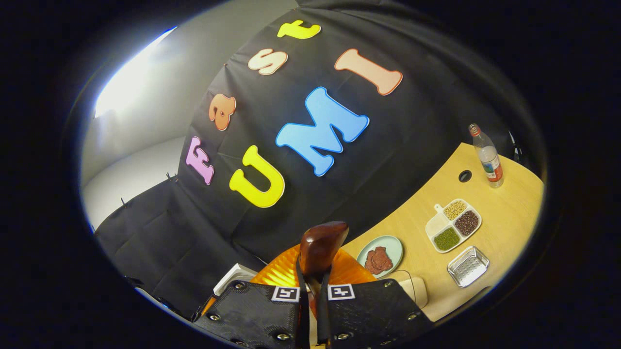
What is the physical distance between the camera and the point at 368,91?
0.551 m

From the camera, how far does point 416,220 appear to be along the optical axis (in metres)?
0.461

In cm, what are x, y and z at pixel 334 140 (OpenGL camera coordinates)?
(10.0, 17.8, -66.3)

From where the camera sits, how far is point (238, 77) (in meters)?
0.677

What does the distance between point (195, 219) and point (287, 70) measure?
1.225 m

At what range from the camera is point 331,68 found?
1.812ft

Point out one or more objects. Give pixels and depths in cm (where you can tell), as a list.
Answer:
- divided dish [453, 225]
- dark reddish-brown wooden spoon [321, 248]: 8.4 cm
- light wood table [505, 223]
- pale green plate [397, 249]: 43.4 cm
- bottle [486, 156]

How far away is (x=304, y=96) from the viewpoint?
0.631m

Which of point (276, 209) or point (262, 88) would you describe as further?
point (276, 209)

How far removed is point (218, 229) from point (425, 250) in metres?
1.156

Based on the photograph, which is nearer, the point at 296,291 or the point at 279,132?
the point at 296,291

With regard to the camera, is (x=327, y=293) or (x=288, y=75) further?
(x=288, y=75)

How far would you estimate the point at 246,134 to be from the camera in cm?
75.6

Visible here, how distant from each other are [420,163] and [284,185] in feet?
2.214

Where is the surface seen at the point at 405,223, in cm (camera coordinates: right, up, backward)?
(36.1, -20.2, -50.3)

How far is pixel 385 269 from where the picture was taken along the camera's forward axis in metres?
0.394

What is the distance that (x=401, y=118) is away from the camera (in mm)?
549

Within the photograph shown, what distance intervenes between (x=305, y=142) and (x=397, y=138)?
410 millimetres
